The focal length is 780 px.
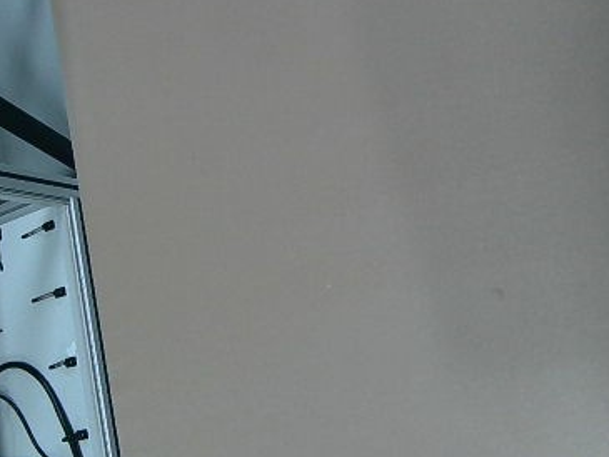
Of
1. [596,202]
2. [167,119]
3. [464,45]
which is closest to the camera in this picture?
[596,202]

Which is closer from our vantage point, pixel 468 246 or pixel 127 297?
pixel 468 246

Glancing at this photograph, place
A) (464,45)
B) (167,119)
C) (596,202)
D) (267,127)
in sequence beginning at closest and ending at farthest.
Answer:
1. (596,202)
2. (464,45)
3. (267,127)
4. (167,119)

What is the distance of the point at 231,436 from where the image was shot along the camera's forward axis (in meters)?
0.472

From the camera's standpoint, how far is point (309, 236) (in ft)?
1.507

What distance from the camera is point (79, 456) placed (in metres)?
1.345

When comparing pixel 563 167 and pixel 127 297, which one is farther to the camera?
pixel 127 297

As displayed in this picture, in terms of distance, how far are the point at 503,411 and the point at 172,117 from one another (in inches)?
10.58

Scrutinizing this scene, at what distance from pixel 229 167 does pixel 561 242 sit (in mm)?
200

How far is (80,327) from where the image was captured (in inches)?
53.33

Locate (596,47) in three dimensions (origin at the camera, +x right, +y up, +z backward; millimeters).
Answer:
(147, 91, -400)

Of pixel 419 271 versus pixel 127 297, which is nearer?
pixel 419 271

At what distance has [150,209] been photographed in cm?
50.6

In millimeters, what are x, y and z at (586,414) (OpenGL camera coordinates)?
(137, -91, -391)

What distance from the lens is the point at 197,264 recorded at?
489 millimetres

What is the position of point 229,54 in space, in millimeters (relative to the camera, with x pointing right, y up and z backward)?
(-48, 111, -489)

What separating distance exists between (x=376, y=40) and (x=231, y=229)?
143mm

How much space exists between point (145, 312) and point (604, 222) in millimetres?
280

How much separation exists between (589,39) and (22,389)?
1.269m

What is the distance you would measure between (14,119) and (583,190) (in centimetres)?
113.1

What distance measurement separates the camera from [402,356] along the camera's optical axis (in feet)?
1.417

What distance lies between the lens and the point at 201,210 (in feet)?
1.610

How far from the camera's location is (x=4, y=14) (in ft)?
5.163
